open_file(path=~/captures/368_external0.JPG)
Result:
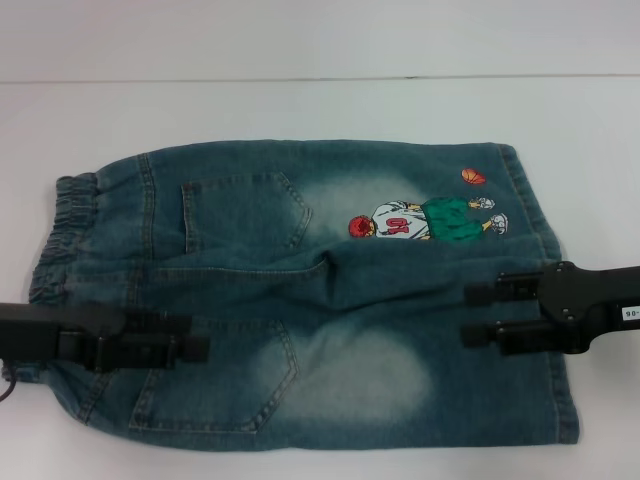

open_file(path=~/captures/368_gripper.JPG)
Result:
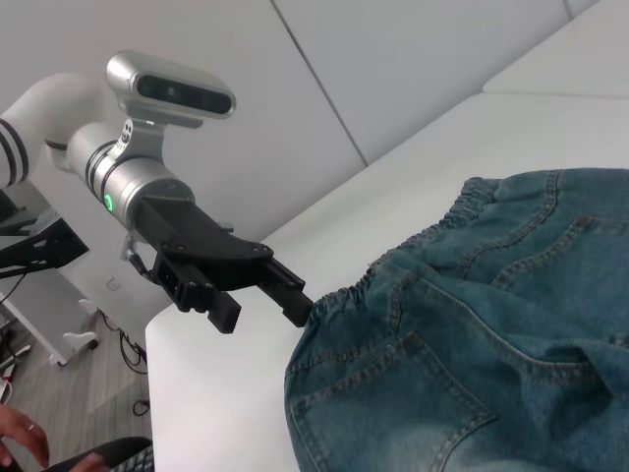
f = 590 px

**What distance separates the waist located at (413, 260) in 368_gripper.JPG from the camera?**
The camera is 20.7 inches from the waist located at (413, 260) in 368_gripper.JPG.

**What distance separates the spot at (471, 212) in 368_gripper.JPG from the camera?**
Roughly 21.8 inches from the viewpoint.

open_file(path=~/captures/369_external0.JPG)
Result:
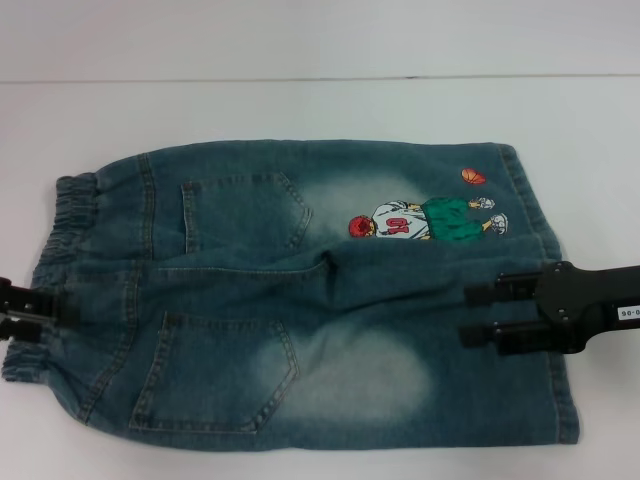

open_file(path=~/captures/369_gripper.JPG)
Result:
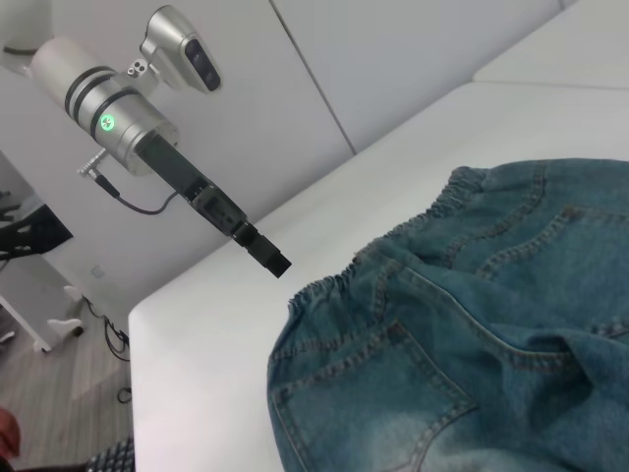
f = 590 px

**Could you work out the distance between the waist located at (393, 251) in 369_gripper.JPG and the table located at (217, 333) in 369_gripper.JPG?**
8.7 inches

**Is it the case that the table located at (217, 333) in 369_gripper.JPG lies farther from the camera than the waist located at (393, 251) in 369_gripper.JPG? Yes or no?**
Yes

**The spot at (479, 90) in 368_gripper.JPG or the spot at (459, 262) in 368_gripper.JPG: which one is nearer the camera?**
the spot at (459, 262) in 368_gripper.JPG

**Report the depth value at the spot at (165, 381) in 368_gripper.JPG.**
Close to 25.6 inches.

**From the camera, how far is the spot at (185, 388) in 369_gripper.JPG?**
The camera is 22.3 inches from the spot at (185, 388) in 369_gripper.JPG.

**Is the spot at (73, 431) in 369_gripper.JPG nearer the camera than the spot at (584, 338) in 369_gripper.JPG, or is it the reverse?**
Pretty sure it's the spot at (584, 338) in 369_gripper.JPG.

